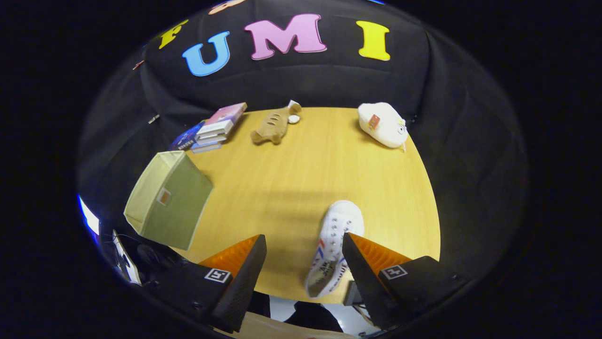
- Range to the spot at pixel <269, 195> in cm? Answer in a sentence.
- The spot at pixel <269, 195> sits about 38.8 cm away.
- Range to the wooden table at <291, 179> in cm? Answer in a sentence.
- The wooden table at <291, 179> sits about 41.3 cm away.
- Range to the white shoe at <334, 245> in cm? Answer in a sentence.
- The white shoe at <334, 245> sits about 23.1 cm away.
